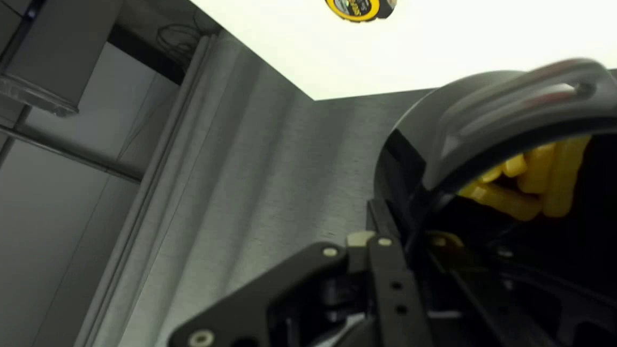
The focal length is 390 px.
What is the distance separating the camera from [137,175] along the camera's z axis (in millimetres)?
3650

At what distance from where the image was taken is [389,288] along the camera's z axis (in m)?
0.096

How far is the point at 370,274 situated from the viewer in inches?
4.10

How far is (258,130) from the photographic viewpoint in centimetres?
199.4

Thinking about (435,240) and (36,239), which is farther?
(36,239)

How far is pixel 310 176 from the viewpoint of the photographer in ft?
5.079

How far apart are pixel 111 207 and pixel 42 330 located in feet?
3.418

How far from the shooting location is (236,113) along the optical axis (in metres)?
2.286

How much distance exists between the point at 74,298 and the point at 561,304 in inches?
147.10

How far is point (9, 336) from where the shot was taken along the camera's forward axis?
9.325 ft

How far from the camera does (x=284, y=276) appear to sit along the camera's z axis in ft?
0.353

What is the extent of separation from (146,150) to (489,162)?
4.005 meters

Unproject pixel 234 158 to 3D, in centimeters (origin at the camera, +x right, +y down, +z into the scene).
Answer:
(-38.1, -7.6, 202.6)

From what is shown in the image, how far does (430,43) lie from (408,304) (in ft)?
1.688

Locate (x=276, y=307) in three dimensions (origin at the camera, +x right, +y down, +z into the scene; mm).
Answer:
(-8, 33, 97)

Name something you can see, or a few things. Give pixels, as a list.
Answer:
- yellow potato fries (556, 179)

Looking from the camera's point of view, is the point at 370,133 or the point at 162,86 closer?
the point at 370,133

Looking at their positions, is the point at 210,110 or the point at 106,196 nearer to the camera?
the point at 210,110
